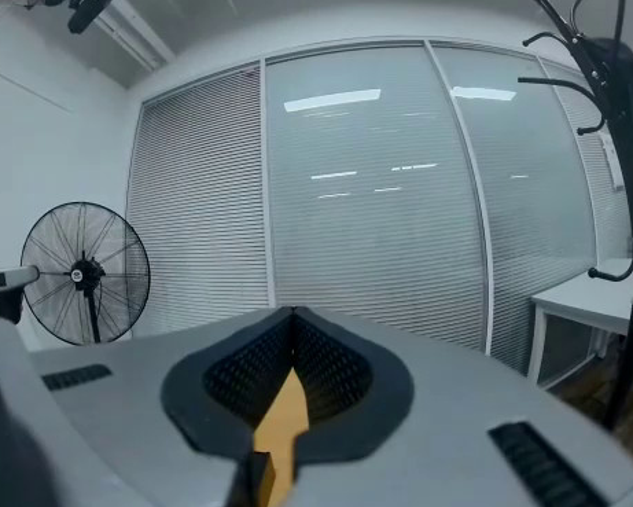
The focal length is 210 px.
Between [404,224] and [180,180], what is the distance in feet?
4.260

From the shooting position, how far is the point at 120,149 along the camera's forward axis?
106.9cm

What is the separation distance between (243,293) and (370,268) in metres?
0.647

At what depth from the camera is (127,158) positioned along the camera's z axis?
42.16 inches

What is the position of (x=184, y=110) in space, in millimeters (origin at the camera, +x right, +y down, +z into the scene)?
(-907, -948, 1035)

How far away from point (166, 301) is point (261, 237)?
755 millimetres

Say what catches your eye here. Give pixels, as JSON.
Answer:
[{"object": "coat rack", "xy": [610, 85]}, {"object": "white desk", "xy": [628, 297]}]

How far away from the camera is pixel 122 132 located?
107.0 centimetres

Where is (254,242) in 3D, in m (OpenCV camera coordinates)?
(-0.316, -0.051, 1.034)

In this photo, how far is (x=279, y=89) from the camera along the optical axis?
0.968m

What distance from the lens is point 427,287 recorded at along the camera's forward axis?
96.8 cm

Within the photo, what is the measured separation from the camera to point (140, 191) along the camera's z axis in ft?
3.597

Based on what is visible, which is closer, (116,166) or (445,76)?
(445,76)

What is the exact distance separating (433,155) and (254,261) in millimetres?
1072

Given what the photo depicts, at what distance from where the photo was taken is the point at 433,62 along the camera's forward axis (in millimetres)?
857

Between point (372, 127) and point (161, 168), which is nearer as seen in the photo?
point (372, 127)

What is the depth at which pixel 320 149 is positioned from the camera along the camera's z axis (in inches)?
38.24
